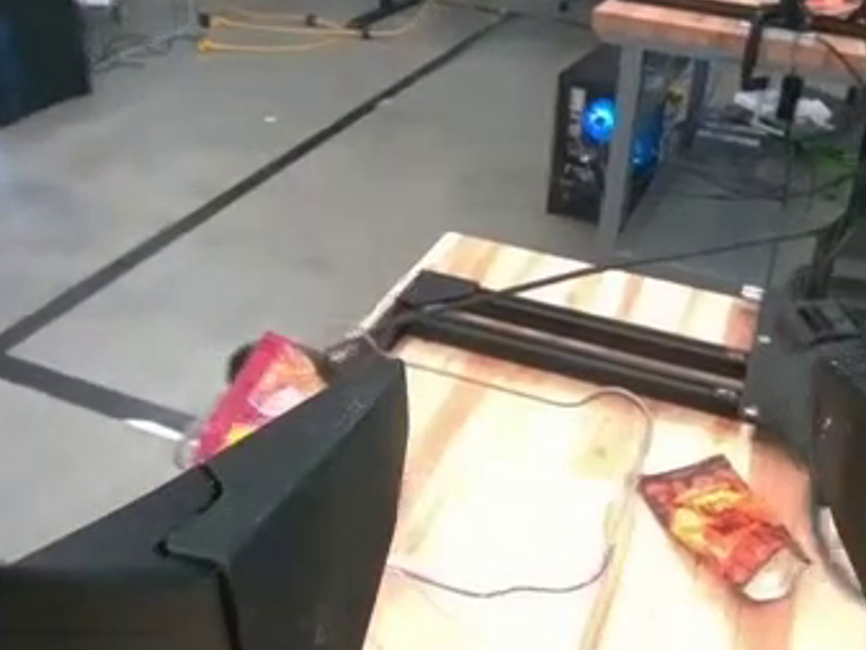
the red-and-yellow packet near column 710, row 512 observed depth: 59.5 centimetres
length (the red-and-yellow packet near column 710, row 512): 11.7 centimetres
